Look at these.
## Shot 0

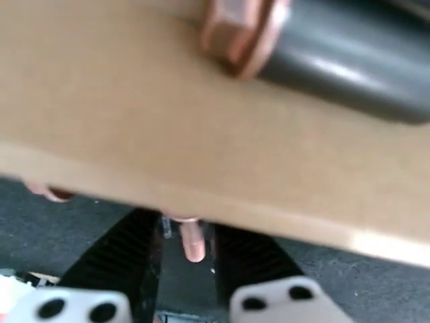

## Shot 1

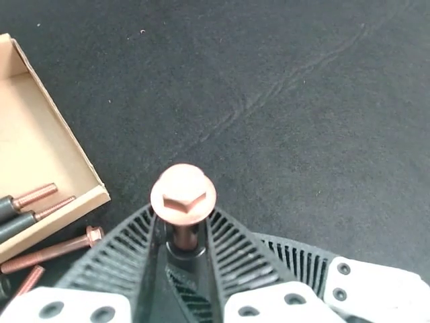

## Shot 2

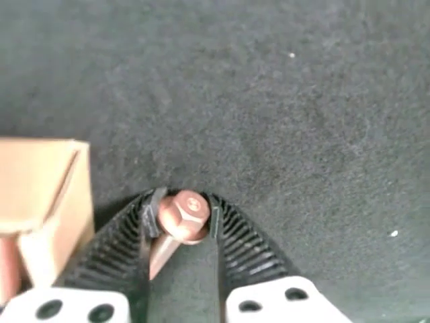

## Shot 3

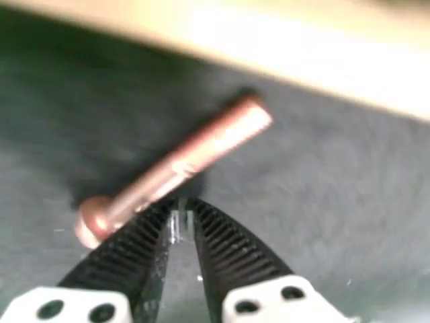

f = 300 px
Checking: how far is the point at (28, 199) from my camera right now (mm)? 122
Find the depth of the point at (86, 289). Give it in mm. 79
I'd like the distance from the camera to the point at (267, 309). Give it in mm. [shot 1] 71
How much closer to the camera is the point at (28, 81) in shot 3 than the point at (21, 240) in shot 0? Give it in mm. 76
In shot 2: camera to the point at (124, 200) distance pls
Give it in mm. 149
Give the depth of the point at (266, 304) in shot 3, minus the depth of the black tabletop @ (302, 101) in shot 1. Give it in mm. -236
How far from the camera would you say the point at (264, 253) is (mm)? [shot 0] 91
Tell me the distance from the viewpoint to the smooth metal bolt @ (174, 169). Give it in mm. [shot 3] 112
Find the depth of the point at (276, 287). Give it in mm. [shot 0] 77
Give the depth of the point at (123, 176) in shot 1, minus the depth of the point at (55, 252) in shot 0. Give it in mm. 91
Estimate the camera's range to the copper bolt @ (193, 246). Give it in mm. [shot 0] 114
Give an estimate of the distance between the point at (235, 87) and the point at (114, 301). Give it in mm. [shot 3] 72
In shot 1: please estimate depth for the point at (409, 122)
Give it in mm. 314
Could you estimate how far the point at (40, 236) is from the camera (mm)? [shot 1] 219
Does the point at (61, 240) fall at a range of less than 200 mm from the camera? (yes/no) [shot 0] yes
